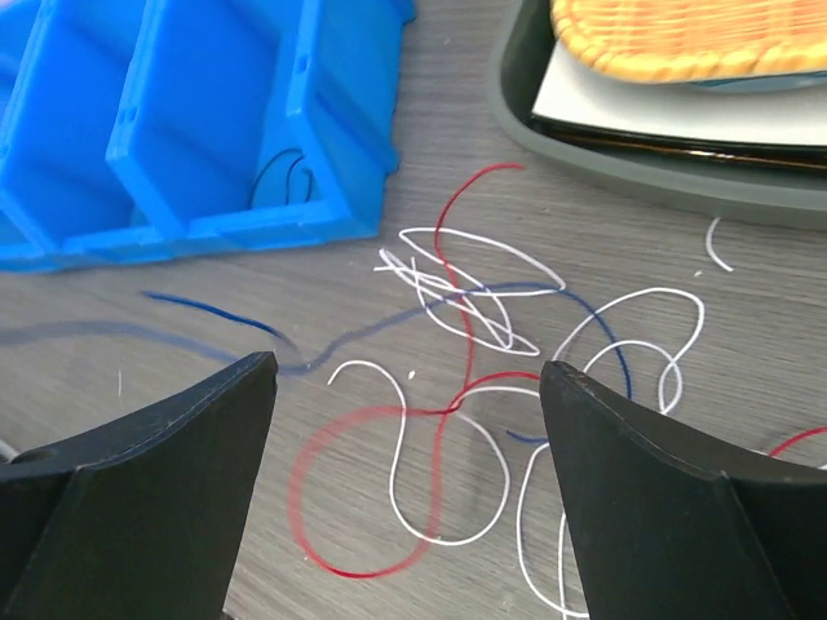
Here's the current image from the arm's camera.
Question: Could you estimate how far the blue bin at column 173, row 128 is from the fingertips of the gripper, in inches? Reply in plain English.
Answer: Measured at the fingertips, my distance to the blue bin at column 173, row 128 is 12.0 inches.

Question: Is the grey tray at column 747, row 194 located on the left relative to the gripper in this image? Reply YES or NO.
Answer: NO.

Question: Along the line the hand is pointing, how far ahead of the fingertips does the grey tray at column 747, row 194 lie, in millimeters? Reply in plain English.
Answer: Counting only the direction the gripper points, the grey tray at column 747, row 194 is ahead of the jaw tips by 89 millimeters.

